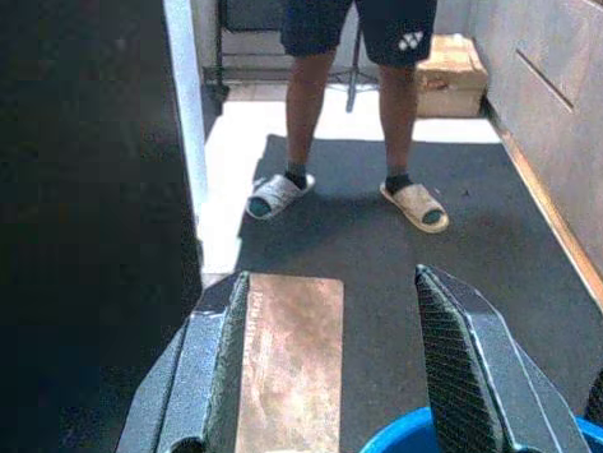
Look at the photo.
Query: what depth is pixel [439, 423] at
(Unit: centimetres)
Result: 8.9 centimetres
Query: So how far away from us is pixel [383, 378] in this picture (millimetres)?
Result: 1074 millimetres
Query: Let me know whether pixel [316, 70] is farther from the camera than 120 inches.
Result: No
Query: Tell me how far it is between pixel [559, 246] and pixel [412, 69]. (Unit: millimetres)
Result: 610 millimetres
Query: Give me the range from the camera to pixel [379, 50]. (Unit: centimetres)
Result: 127.6 centimetres
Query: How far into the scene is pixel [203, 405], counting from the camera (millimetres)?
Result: 72 millimetres
